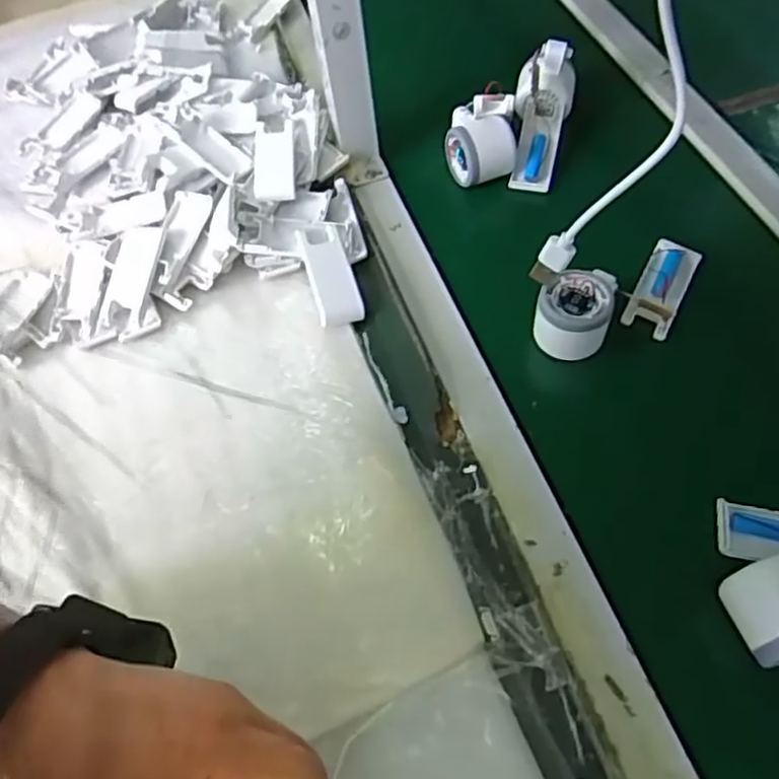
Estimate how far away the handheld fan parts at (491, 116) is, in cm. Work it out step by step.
Edge pixels: (546, 41), (546, 193)
Actual size ≈ 15.6 cm
Size in pixels = 193 − 41 = 152 px
Focal length ≈ 690 px
Depth = focal length × actual size ÷ size in pixels = 690 × 15.6 ÷ 152 = 70.8 cm
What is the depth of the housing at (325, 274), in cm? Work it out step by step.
Edge pixels: (314, 224), (346, 324)
Actual size ≈ 9.5 cm
Size in pixels = √((346 − 314)² + (324 − 224)²) = 105 px
Depth = focal length × actual size ÷ size in pixels = 690 × 9.5 ÷ 105 = 62.4 cm
